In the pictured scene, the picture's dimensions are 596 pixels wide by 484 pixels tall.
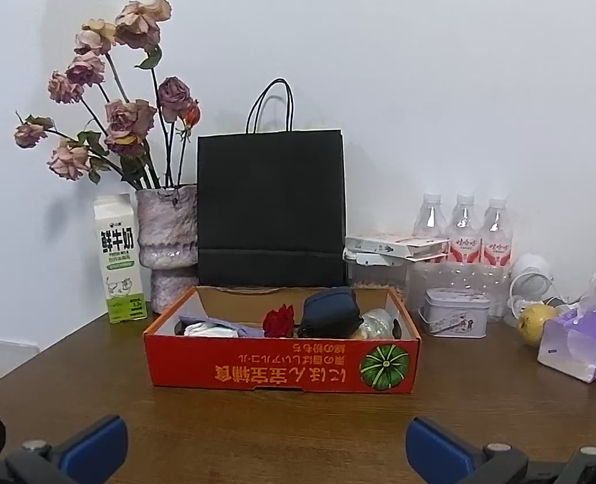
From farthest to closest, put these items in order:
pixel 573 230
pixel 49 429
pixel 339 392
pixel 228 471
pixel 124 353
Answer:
pixel 573 230
pixel 124 353
pixel 339 392
pixel 49 429
pixel 228 471

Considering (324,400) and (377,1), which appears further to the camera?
(377,1)

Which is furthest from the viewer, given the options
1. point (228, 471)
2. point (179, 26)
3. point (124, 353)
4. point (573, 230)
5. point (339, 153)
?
point (179, 26)

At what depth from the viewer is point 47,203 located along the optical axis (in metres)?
0.909

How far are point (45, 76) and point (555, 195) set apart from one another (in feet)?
3.745

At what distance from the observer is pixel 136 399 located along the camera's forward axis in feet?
1.506

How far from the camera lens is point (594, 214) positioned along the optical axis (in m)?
0.701

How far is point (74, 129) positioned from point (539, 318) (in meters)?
0.999

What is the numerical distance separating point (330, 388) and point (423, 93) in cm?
55.4

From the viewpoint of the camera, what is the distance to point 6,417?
1.288 ft

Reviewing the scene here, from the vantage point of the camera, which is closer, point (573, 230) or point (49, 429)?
point (49, 429)

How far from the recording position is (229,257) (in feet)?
2.387

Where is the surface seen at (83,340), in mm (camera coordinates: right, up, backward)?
(-360, -155, -641)

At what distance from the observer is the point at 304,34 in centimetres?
75.4

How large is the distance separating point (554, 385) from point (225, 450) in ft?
1.420

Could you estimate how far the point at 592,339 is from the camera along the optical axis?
1.581 feet

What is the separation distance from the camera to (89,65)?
56.7 centimetres

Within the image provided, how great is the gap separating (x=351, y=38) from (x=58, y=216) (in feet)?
2.479

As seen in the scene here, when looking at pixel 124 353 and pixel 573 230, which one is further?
pixel 573 230

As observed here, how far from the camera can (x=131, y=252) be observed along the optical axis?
28.73 inches

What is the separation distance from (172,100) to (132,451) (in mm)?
504

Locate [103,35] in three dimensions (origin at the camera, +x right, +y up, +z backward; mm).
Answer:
(-311, 362, -606)

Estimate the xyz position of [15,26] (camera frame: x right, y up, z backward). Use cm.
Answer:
(-72.0, 62.2, -85.2)
